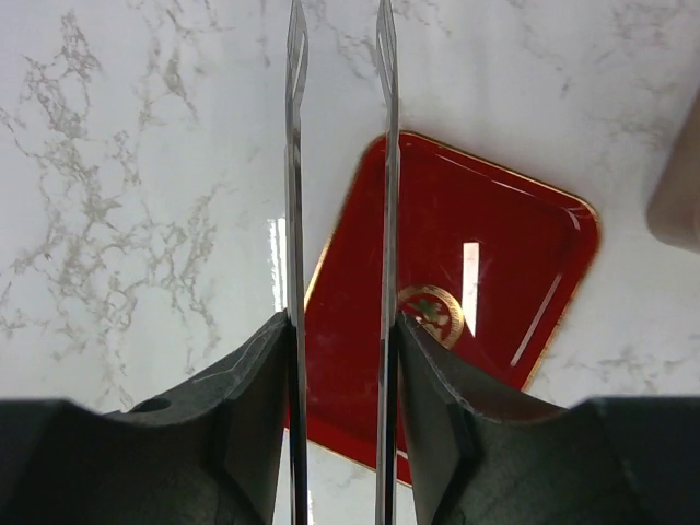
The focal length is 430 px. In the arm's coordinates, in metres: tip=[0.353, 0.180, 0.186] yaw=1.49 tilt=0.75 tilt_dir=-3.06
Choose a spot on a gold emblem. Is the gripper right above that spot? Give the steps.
Gold emblem: at (433, 306)
Where the gripper would land: (379, 263)
Offset right in the picture ≈ 0.040 m
Offset up in the picture ≈ -0.033 m
Picture right, in the arm's axes = (cos(yaw), sin(yaw)) = (cos(1.49), sin(1.49)) = (0.081, 0.997)
Picture up, in the arm's axes = (-sin(yaw), cos(yaw)) = (-0.997, 0.081)
Move = offset right × picture right + offset up × picture up = 0.040 × (0.081, 0.997) + (-0.033) × (-0.997, 0.081) = (0.036, 0.037) m
New position = tip + move = (0.353, 0.180) + (0.036, 0.037) = (0.389, 0.217) m
Distance to move = √(0.036² + 0.037²) = 0.052 m
Lined up (within 0.02 m)? 0.052 ≥ 0.02, so no
